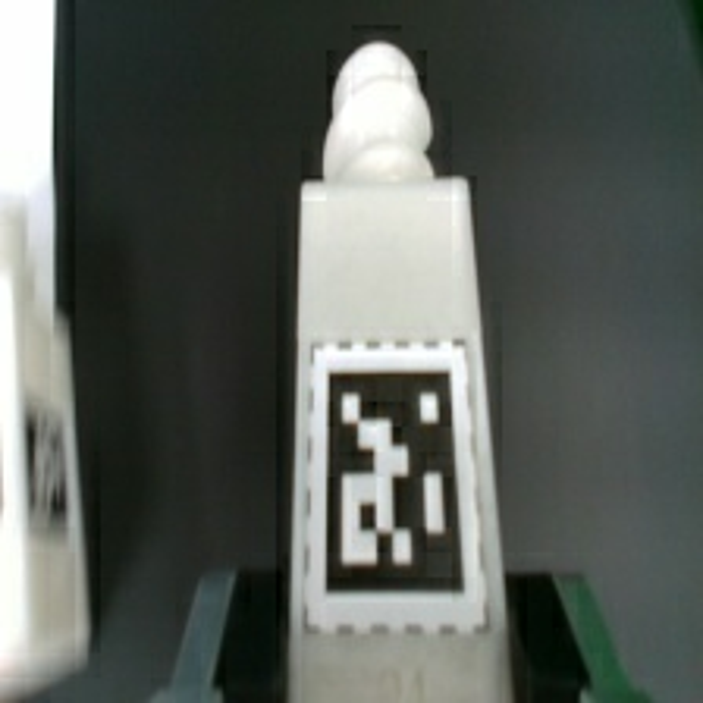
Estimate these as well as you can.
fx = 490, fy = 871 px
Measured from the camera, the spot at pixel (4, 651) is 122 millimeters away.
From where the picture was taken, the spot at pixel (45, 54) is about 185 millimeters away.
Straight-line distance, the spot at pixel (246, 105) to the spot at pixel (205, 384): 61 millimeters.
The distance from the camera to the spot at pixel (205, 384) is 164 millimeters.
The distance from the camera to the spot at pixel (622, 365) comes out to 168 millimeters.
From the lens, the spot at pixel (569, 312) is about 171 millimeters away.
Seen from the camera, the spot at pixel (246, 105) lies at a depth of 184 millimeters.
In camera coordinates, the spot at pixel (224, 299) has a depth of 170 millimeters.
